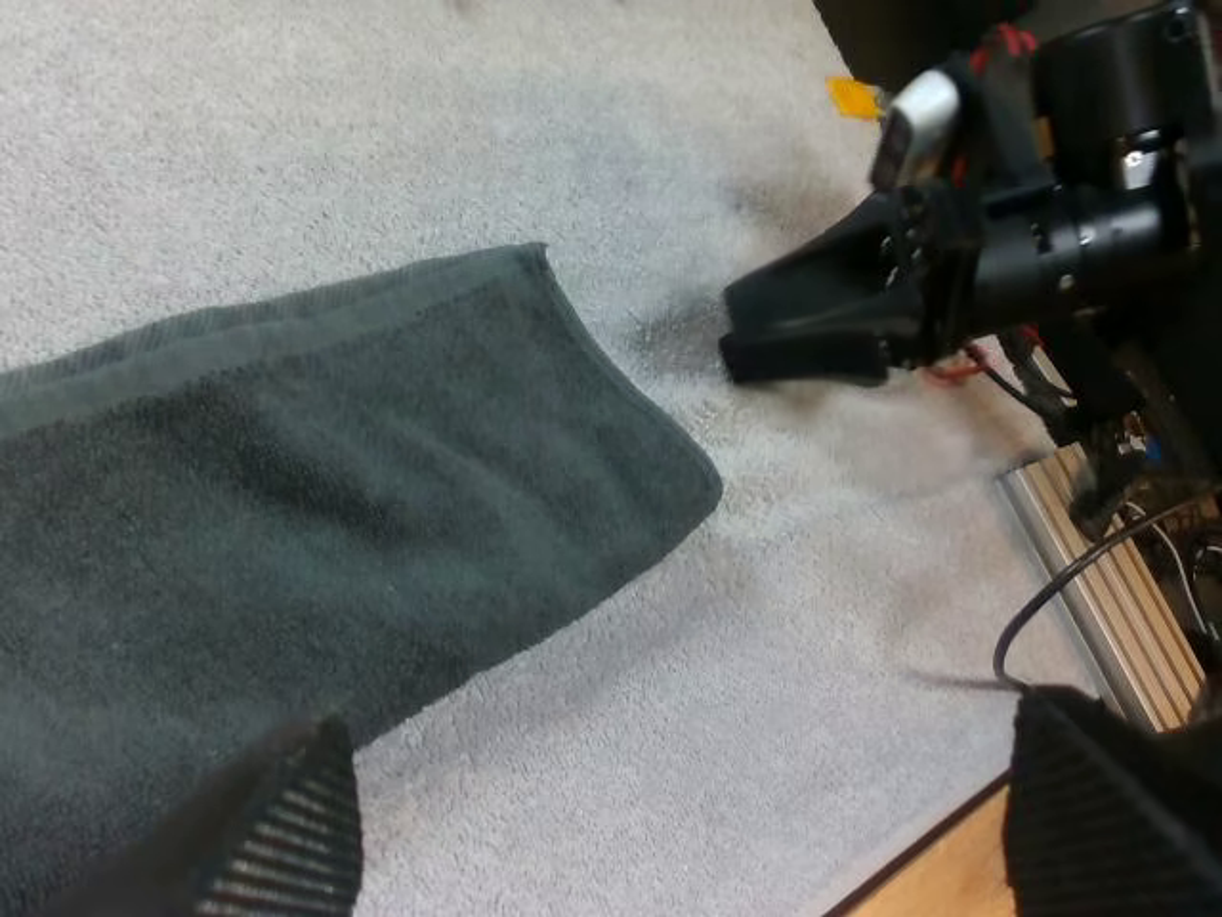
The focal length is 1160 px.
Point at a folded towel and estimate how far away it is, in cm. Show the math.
Pixel: (327, 518)
Edges: (169, 319), (380, 735)
Span in pixels = sqrt((380 - 169)^2 + (735 - 319)^2) = 466 px
True span: about 15.3 cm
Depth = focal length * true span / span in pixels = 1160 * 15.3 / 466 = 38.1 cm
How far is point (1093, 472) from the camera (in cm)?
67.5
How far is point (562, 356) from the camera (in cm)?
47.8
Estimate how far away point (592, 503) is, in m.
0.458
